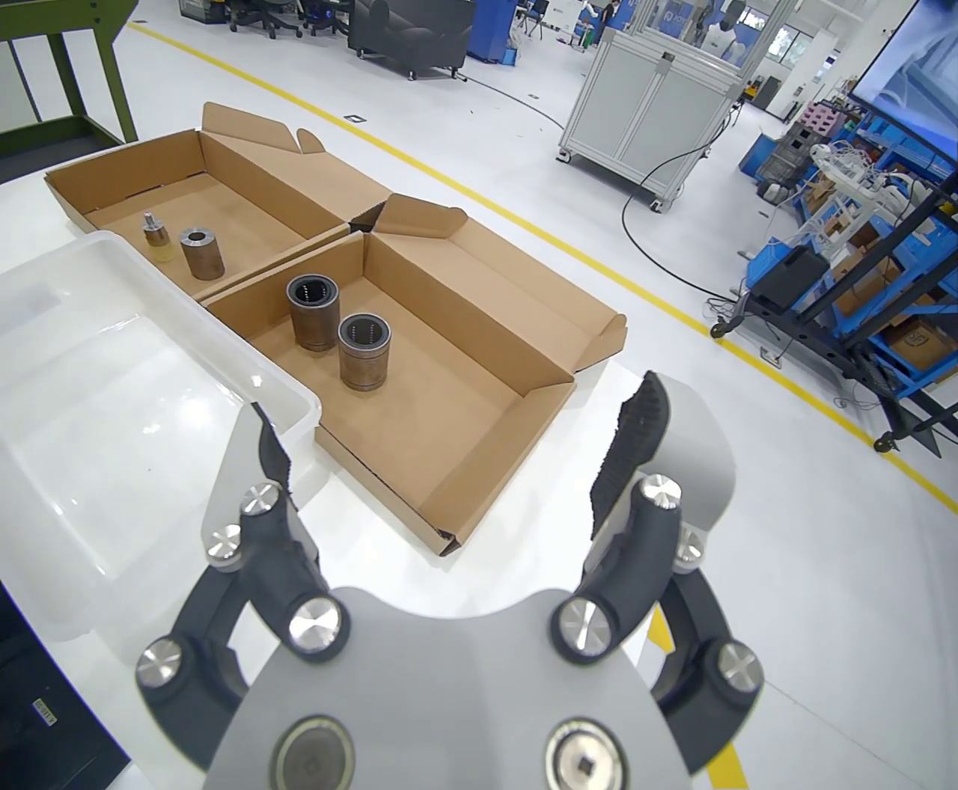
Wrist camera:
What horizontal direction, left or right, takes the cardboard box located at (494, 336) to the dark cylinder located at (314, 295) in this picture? left
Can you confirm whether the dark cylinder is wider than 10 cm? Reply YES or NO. NO
